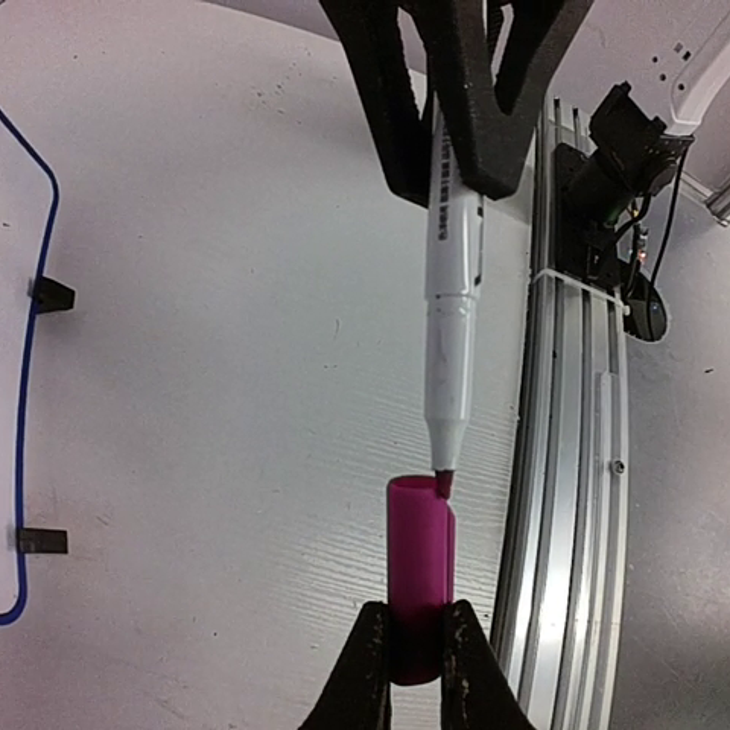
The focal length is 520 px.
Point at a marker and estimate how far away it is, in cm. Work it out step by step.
Pixel: (453, 254)
Opposite edges: (444, 498), (457, 171)
Size in pixels = sqrt((457 - 444)^2 + (498 - 171)^2) = 327 px
Actual size: about 5.8 cm
Depth = focal length * actual size / size in pixels = 520 * 5.8 / 327 = 9.2 cm
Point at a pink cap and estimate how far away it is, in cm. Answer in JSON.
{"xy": [420, 516], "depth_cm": 8.6}
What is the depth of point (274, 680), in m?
0.25
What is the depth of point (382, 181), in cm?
45.2
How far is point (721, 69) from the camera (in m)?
0.31
